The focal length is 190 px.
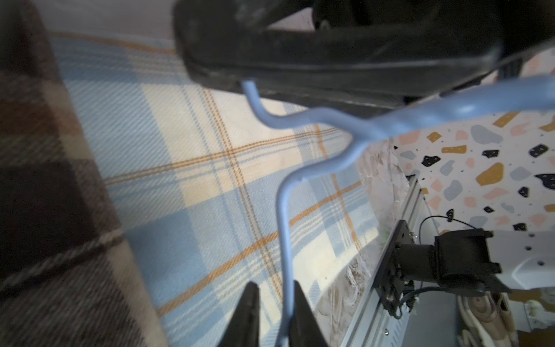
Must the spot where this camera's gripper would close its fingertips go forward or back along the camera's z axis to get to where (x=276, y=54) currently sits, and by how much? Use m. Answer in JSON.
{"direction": "back", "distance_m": 0.046}

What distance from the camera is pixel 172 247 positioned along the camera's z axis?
15.0 cm

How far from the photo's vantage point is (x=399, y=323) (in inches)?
14.17

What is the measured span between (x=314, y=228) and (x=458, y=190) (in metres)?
0.555

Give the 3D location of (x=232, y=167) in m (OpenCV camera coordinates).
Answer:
(-0.041, -0.012, 0.195)

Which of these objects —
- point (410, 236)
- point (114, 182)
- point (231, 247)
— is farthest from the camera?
point (410, 236)

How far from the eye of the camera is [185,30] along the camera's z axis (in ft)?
0.162

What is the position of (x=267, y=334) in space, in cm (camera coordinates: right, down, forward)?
(-0.6, 13.8, 18.6)

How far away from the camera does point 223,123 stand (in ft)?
0.648

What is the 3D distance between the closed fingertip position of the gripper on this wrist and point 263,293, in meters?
0.110

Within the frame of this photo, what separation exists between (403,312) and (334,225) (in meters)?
0.263

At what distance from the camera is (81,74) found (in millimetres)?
128

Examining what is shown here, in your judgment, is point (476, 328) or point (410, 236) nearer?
point (410, 236)

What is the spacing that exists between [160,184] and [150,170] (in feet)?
0.040

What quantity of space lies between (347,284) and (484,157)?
50.6 centimetres

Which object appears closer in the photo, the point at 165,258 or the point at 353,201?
the point at 165,258

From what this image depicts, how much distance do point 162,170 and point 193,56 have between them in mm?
127

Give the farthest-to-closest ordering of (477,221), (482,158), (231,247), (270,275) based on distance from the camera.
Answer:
(477,221), (482,158), (270,275), (231,247)

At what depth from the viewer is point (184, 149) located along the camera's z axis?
169mm

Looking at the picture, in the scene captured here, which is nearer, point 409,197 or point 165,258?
point 165,258

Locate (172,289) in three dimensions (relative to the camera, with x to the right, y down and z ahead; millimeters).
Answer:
(-76, 76, 146)

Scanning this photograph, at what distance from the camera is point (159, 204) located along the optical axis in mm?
149

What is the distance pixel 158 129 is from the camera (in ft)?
0.519

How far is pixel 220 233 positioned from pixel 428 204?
685mm

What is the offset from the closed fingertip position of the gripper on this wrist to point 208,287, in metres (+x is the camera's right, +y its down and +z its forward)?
(-0.054, 0.032, 0.066)

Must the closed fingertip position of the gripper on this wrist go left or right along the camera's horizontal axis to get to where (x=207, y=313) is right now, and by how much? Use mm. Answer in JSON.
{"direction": "left", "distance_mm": 54}

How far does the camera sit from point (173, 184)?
0.158m
